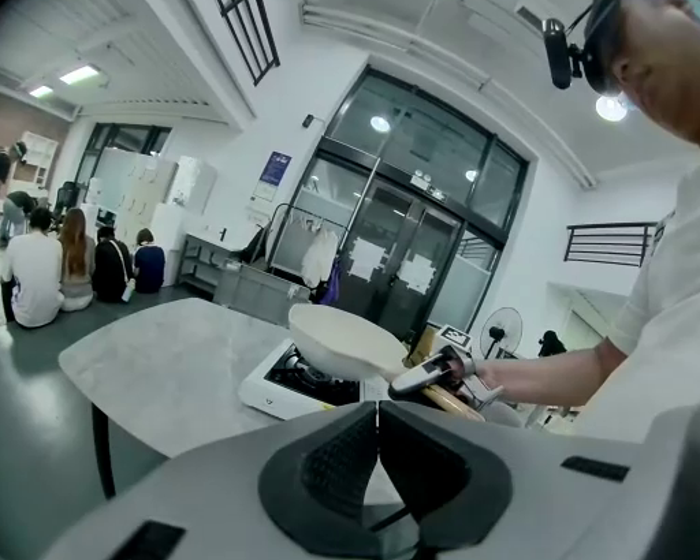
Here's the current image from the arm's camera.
the surface at (182, 295) depth from viewpoint	2.31 m
the stove located at (289, 383) depth from viewpoint	0.40 m
true distance the stove located at (289, 383) to the surface at (391, 261)	2.87 m
camera depth of the surface at (252, 299)	2.38 m
greater camera distance (the surface at (521, 167), the surface at (264, 320))	the surface at (521, 167)
